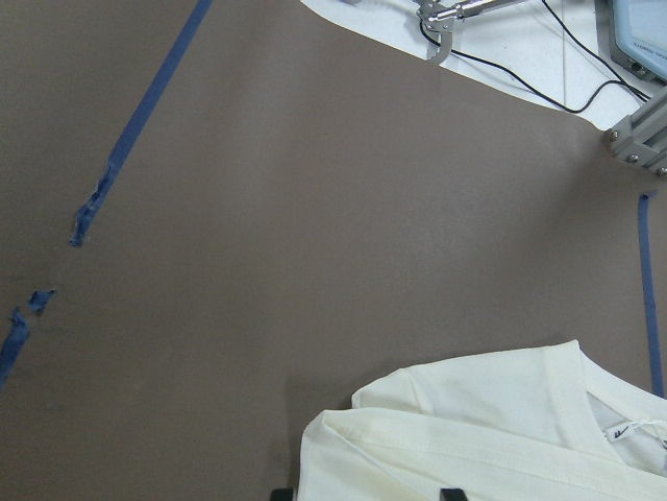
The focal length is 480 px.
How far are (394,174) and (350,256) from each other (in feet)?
0.259

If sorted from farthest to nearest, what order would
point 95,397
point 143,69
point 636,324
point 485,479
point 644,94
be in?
point 644,94
point 636,324
point 143,69
point 485,479
point 95,397

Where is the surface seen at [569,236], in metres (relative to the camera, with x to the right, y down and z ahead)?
(0.185, -0.013, 0.380)

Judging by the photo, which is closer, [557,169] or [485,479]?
[485,479]

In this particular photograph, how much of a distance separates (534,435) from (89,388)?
0.258m

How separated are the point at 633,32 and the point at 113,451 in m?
0.809

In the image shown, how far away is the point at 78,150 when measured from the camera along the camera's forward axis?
0.976 ft

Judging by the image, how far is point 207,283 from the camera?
11.20 inches

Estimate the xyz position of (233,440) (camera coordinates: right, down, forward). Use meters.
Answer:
(-0.052, 0.098, 0.253)

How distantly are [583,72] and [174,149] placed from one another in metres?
0.590

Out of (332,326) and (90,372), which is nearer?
(90,372)

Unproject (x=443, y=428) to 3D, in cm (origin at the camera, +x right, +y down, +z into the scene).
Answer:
(6.3, 10.1, 28.0)

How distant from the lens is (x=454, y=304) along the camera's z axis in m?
0.326

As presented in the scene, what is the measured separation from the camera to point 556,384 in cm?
32.0

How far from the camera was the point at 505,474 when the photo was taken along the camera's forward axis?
0.930ft

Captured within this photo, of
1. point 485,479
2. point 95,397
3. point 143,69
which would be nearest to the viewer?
point 95,397

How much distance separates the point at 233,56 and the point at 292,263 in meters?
0.171

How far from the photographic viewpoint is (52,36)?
1.074ft

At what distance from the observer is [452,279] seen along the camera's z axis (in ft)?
1.094

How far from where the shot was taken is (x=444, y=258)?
13.34 inches

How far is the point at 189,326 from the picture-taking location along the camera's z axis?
271mm

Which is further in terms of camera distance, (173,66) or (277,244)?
(173,66)

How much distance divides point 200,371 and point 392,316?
0.121 metres
